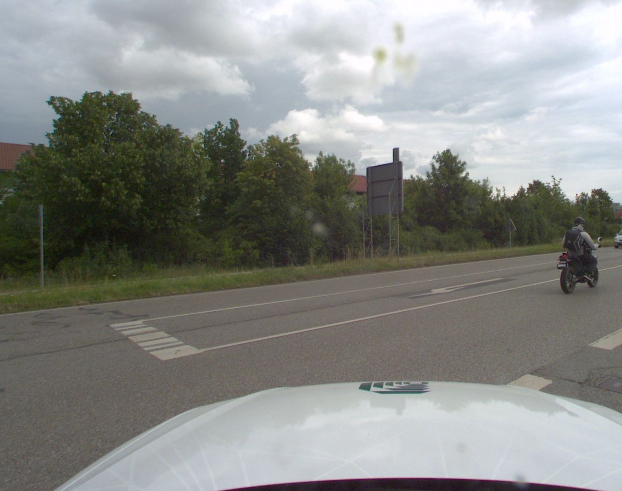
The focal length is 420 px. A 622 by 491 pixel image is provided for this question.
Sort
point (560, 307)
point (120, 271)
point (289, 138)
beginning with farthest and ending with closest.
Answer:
point (289, 138) > point (120, 271) > point (560, 307)

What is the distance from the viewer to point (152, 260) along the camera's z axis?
78.3 feet

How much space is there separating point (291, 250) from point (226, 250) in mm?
3248

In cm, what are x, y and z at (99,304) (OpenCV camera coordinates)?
(-511, 142, 1188)

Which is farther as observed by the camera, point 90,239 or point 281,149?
point 281,149

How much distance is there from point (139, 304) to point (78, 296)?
2.28 m

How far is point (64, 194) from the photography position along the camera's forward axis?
63.7 ft

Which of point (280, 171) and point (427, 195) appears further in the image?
point (427, 195)

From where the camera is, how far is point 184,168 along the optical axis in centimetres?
2098

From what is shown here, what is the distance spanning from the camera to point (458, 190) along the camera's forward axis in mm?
32675

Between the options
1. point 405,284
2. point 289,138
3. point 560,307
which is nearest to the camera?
point 560,307

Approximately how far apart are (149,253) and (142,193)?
177 inches

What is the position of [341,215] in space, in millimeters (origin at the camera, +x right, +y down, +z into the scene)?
(1989, -1804, 25692)

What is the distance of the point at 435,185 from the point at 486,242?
252 inches

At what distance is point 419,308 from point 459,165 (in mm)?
29116

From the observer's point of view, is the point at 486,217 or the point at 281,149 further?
the point at 486,217

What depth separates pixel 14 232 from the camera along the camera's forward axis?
71.5ft

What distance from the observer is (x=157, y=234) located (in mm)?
21782

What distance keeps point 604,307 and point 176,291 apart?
36.4 ft

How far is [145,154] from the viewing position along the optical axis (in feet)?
64.3

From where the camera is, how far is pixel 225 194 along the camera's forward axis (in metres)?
29.3

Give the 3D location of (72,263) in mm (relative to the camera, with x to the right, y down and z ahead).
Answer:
(-9224, 634, 19046)

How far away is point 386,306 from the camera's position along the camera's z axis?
344 inches
